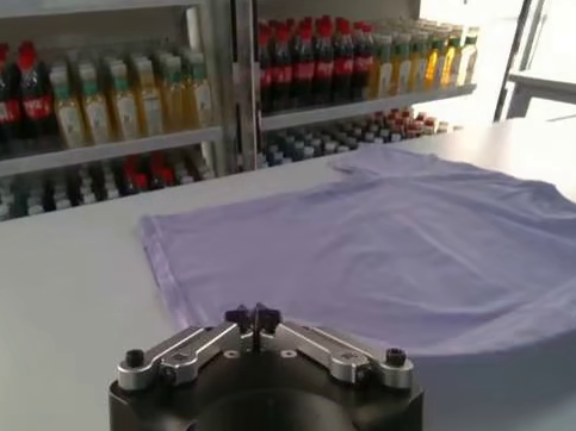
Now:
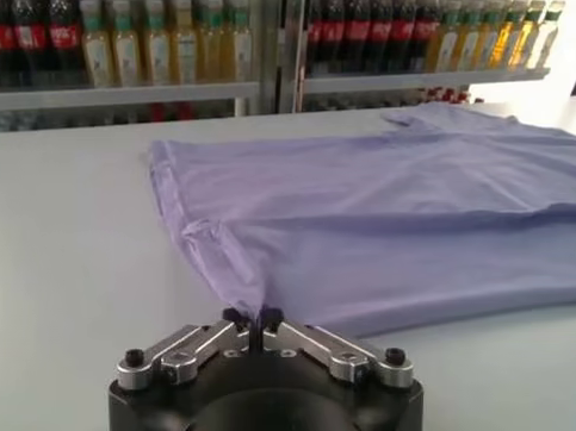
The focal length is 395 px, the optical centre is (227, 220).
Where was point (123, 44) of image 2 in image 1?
[93, 107]
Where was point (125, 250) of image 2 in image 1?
[133, 327]
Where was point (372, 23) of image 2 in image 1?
[316, 63]
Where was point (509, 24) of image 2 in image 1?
[435, 50]
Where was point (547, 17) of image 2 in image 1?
[467, 41]
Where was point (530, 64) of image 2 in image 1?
[459, 82]
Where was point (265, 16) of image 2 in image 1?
[219, 63]
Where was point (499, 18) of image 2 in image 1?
[426, 47]
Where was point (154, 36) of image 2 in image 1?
[121, 96]
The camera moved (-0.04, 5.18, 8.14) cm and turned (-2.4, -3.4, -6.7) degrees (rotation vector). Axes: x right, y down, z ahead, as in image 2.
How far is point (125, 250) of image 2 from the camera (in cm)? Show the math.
In image 1: (133, 327)
Lens distortion: small
With the camera's turn undone = (133, 327) rotated by (2.4, 3.4, 6.7) degrees = (148, 298)
Parallax in y = 298 − 250 = 48 px
Pixels from centre = 298 − 220 = 78 px
Depth = (focal length × move down − pixels from centre × move ahead) ÷ parallax = (395 × 5.18 − 78 × 8.14) ÷ 48 = (2046.1 − 634.92) ÷ 48 = 1411.18 ÷ 48 = 29.4 cm
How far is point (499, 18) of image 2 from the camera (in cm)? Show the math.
In image 1: (426, 47)
Lens distortion: small
With the camera's turn undone = (426, 47) rotated by (2.4, 3.4, 6.7) degrees = (482, 48)
Parallax in y = 48 − 18 = 30 px
Pixels from centre = 48 − 220 = -172 px
Depth = (focal length × move down − pixels from centre × move ahead) ÷ parallax = (395 × 5.18 − (-172) × 8.14) ÷ 30 = (2046.1 − (-1400.08)) ÷ 30 = 3446.18 ÷ 30 = 114.9 cm
